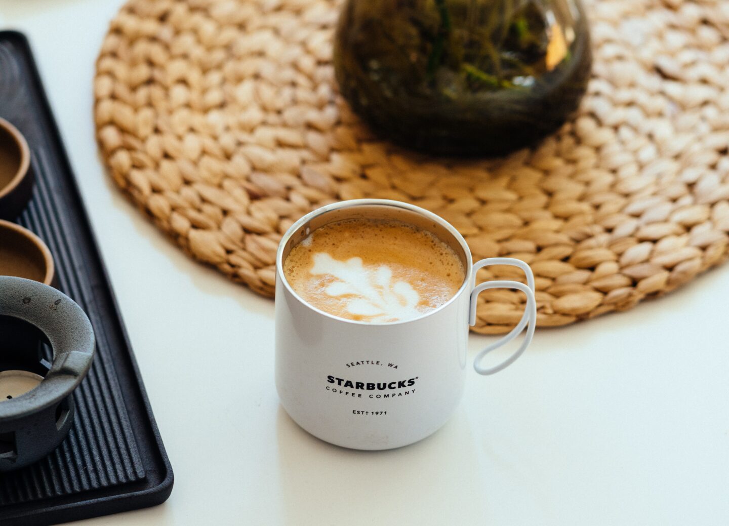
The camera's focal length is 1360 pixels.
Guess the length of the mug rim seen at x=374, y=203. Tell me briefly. About 86 millimeters, I think.
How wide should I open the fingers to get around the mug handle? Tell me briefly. I'd say 29 millimeters.
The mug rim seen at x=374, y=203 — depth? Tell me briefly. Its depth is about 610 millimeters.
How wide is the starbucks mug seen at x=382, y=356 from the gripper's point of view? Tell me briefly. The starbucks mug seen at x=382, y=356: about 117 millimeters.
